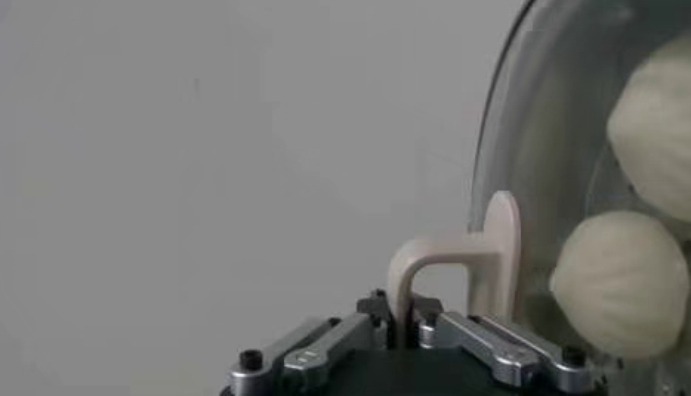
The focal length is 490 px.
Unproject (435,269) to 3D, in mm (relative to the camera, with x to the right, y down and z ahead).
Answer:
(92, 72, 488)

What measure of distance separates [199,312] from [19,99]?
26.0 centimetres

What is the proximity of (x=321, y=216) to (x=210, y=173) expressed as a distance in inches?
4.51

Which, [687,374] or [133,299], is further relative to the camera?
[133,299]

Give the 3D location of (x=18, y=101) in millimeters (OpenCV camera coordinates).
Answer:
(-304, -90, 464)

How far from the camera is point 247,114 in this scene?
0.47 m

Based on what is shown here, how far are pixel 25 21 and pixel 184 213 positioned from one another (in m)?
0.23

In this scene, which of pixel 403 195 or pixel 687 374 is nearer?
pixel 687 374

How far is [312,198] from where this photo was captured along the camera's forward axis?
47.6 centimetres

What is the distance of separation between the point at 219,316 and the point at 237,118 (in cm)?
19.4

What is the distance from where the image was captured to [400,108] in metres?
0.47

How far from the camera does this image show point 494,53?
0.45m

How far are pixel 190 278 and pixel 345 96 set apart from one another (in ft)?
0.76

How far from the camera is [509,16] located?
0.45m

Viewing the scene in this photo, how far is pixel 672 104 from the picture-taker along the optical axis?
0.18m

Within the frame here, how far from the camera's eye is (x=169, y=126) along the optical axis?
0.47 m

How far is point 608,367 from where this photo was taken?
0.947 feet

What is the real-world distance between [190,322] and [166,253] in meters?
0.07

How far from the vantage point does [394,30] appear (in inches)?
18.06

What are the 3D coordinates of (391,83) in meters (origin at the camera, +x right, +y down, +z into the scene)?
(0.045, -0.110, 0.464)
